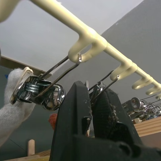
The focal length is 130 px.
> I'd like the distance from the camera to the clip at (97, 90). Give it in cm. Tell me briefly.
The distance from the camera to the clip at (97, 90) is 9.3 cm.
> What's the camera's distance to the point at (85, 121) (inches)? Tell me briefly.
The point at (85, 121) is at a depth of 2.6 in.
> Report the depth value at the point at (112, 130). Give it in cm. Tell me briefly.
The depth of the point at (112, 130) is 6.5 cm.
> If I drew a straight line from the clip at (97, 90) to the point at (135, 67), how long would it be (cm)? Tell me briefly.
Measured point to point, the clip at (97, 90) and the point at (135, 67) are 3.9 cm apart.
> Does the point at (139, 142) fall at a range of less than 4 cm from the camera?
no
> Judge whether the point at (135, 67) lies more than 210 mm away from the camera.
no
